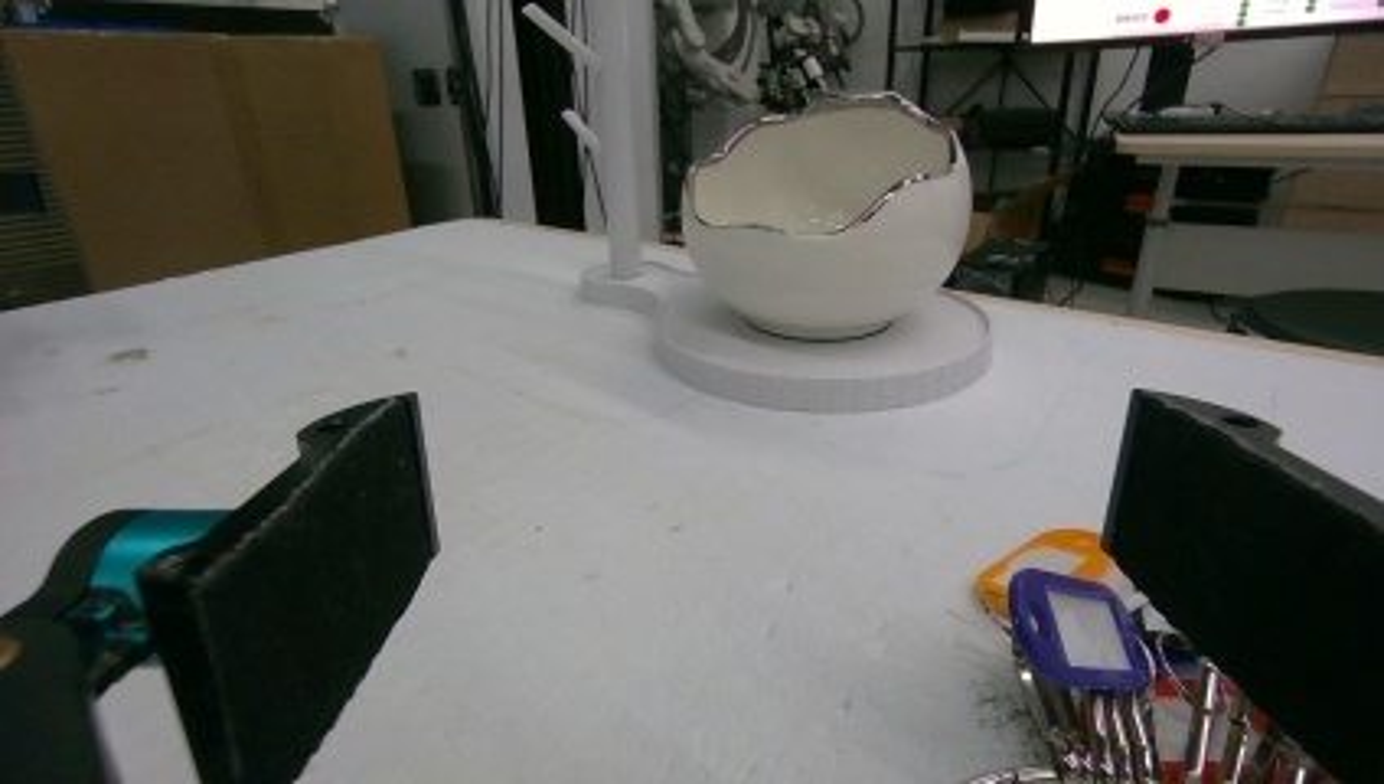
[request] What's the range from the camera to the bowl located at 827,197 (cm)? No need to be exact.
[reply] 38
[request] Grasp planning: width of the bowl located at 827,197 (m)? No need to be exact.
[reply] 0.12
